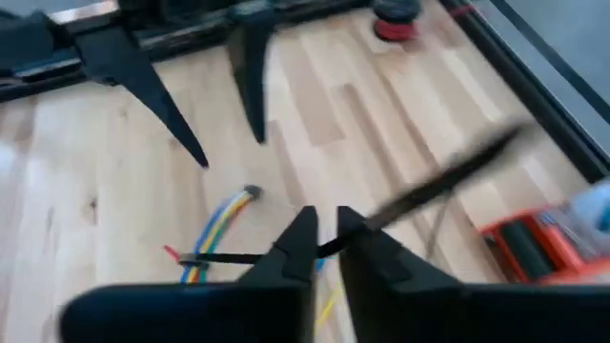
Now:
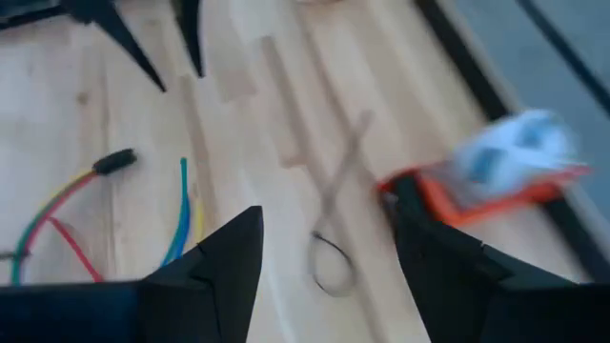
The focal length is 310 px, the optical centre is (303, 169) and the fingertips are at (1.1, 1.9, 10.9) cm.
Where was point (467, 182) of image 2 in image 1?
[591, 230]
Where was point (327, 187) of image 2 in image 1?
[426, 233]
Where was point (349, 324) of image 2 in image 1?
out of view
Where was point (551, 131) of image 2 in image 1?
out of view
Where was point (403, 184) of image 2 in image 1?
[513, 228]
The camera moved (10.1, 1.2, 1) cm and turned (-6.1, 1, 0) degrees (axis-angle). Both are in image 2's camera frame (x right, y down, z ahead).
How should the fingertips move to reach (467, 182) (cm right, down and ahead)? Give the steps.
Same point in image 1: (591, 230)
Lens distortion: small
Corrected for the turn = (591, 230) rotated by (6.1, -1, 0) degrees = (577, 196)
Shift in x = 577 − 467 = 110 px
Pixels from centre = 577 − 303 = 274 px
Depth = (focal length × move right − pixels from centre × move ahead) / shift = (310 × 10.1 − 274 × 1) / 110 = (3131 − 274) / 110 = 2857 / 110 = 26.0 cm
Right of the camera = (x − centre x) × depth / focal length = (467 − 303) × 26.0 / 310 = 13.8 cm
Down from the camera = (y − centre y) × depth / focal length = (182 − 169) × 26.0 / 310 = 1.1 cm
From the fingertips = (right, down, depth) − fingertips = (13.8, 1.1, 26.0) − (1.1, 1.9, 10.9) = (12.7, -0.8, 15.1) cm
Between the fingers? no
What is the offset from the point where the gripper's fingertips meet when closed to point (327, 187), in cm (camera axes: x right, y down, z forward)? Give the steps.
Same point in image 1: (426, 233)
Lens distortion: small
Corrected for the turn = (426, 233) rotated by (6.1, -1, 0) degrees = (418, 199)
Shift in x = 418 − 327 = 91 px
Pixels from centre = 418 − 303 = 115 px
Depth = (focal length × move right − pixels from centre × move ahead) / shift = (310 × 10.1 − 115 × 1) / 91 = (3131 − 115) / 91 = 3016 / 91 = 33.1 cm
Right of the camera = (x − centre x) × depth / focal length = (327 − 303) × 33.1 / 310 = 2.6 cm
Down from the camera = (y − centre y) × depth / focal length = (187 − 169) × 33.1 / 310 = 1.9 cm
From the fingertips = (right, down, depth) − fingertips = (2.6, 1.9, 33.1) − (1.1, 1.9, 10.9) = (1.5, 0.0, 22.2) cm
Between the fingers? no
